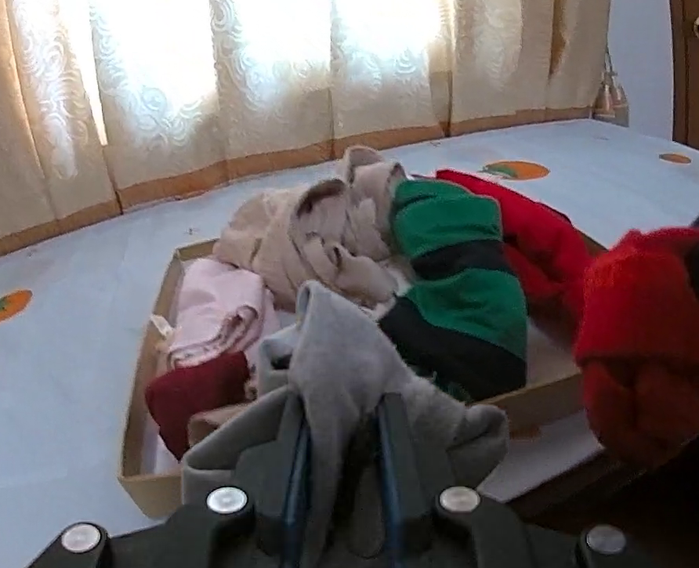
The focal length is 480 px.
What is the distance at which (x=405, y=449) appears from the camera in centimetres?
9.5

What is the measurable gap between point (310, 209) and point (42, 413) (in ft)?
0.734

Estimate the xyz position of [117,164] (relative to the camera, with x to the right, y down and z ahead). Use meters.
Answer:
(-0.315, -0.164, 0.585)

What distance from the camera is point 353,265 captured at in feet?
0.855

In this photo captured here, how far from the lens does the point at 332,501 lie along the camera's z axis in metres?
0.101

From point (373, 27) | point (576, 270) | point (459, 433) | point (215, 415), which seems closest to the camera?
point (459, 433)

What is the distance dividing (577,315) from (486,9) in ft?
1.881

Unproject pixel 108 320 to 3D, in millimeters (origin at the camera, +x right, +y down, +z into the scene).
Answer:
(-200, 30, 361)

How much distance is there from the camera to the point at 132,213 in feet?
2.031

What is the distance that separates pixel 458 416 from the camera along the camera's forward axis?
128 millimetres

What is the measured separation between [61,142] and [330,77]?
378 mm

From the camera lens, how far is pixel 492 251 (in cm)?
23.4

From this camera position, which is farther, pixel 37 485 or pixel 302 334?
pixel 37 485

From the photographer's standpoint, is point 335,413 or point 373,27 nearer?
point 335,413

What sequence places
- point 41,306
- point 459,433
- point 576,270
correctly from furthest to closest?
point 41,306 > point 576,270 > point 459,433

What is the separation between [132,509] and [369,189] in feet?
0.707

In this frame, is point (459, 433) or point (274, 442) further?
point (459, 433)

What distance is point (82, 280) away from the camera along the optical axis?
0.445 metres

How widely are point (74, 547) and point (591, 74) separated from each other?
0.928m

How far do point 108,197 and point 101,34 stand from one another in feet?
0.747

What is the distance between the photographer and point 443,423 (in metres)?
0.124

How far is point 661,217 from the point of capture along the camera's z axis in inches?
15.21

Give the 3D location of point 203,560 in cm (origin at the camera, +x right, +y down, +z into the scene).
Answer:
(-2.2, 4.2, 6.2)
